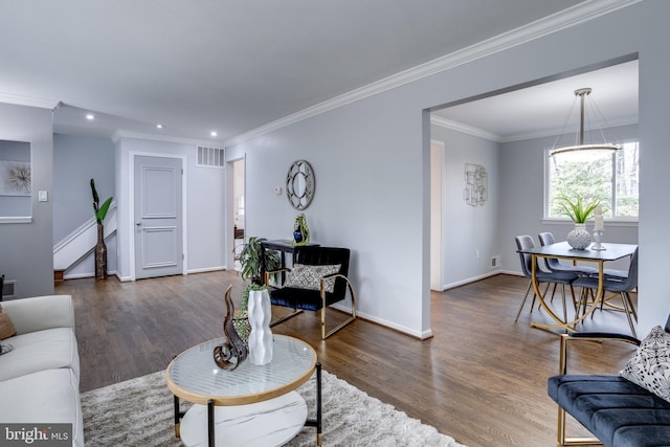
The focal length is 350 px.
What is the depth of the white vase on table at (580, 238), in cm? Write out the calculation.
Edge pixels: (578, 223), (579, 250)
Actual size ≈ 29.2 cm
Size in pixels = √((579 - 578)² + (250 - 223)²) = 27 px
Depth = focal length · actual size / size in pixels = 350 · 29.2 / 27 = 378.5 cm
